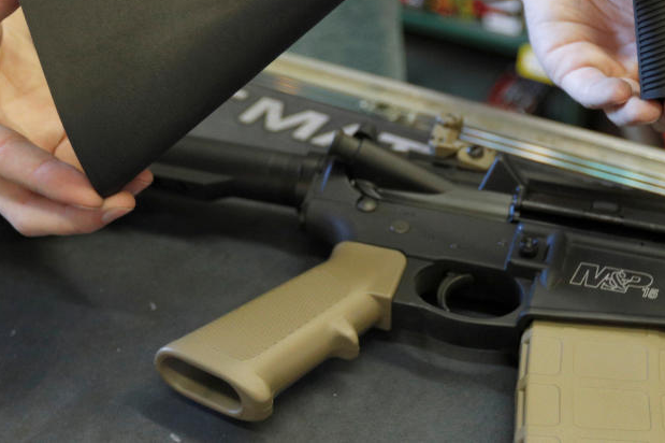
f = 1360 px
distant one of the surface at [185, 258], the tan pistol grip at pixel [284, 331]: the surface at [185, 258]
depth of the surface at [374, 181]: 67 centimeters
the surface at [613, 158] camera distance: 74 centimeters
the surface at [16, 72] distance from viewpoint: 64 centimeters
